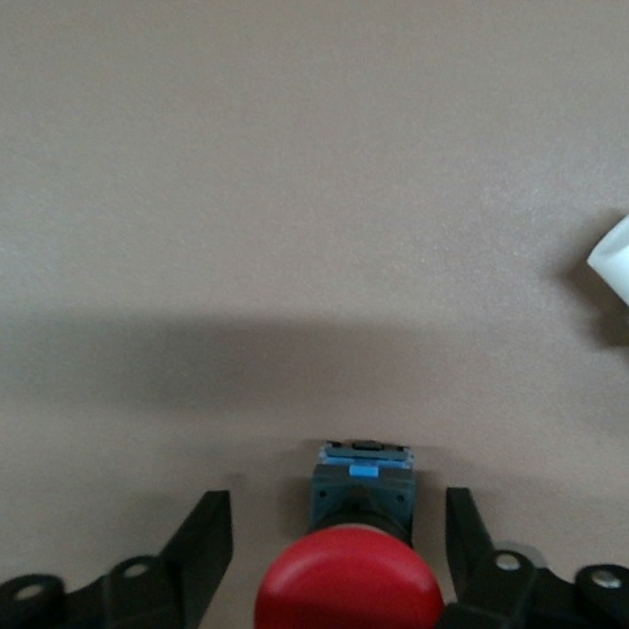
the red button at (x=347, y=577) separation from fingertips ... 68 millimeters
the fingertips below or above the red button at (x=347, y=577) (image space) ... above
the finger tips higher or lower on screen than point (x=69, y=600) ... higher
